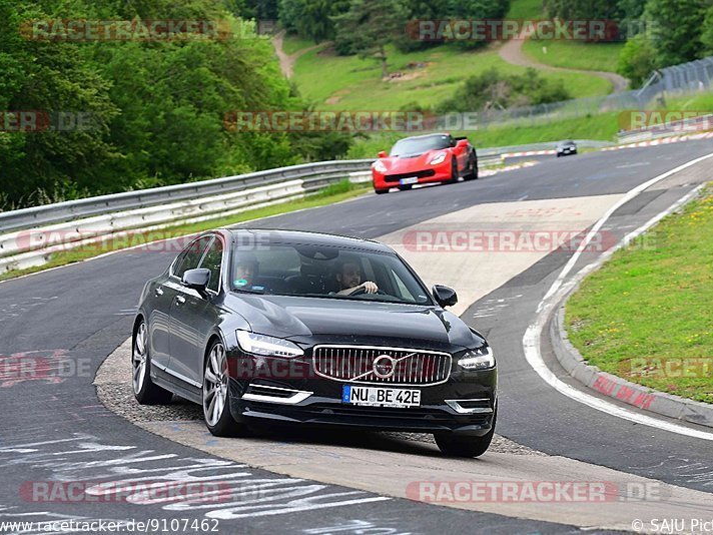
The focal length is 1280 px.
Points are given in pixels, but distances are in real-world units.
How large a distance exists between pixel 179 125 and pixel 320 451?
3578cm

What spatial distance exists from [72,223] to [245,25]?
42.6 meters

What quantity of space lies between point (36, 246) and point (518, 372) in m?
11.9

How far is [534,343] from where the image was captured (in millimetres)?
15831

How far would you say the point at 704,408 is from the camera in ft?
36.6

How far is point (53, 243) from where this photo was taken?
2397 centimetres

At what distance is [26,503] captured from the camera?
21.7 ft

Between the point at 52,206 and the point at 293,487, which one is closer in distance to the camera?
the point at 293,487

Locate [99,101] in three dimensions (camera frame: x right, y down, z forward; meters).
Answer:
(-7.18, -4.63, 35.87)

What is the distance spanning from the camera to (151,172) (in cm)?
4272

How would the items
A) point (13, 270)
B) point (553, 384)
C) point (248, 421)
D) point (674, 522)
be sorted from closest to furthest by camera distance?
point (674, 522)
point (248, 421)
point (553, 384)
point (13, 270)

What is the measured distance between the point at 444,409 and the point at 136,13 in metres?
40.5

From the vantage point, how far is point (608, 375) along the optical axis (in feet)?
42.7

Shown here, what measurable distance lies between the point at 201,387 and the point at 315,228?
17.5m

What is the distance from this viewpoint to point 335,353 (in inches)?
350

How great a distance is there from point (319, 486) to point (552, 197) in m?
24.1

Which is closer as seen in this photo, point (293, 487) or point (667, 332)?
point (293, 487)

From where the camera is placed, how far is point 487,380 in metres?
9.32

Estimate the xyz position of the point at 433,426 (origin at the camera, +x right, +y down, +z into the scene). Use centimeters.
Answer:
(54, 112, 908)

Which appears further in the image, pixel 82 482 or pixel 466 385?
pixel 466 385

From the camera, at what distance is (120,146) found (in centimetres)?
4015

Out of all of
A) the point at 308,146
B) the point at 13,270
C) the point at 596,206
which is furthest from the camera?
the point at 308,146

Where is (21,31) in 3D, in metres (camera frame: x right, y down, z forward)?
(-8.63, -6.08, 33.05)
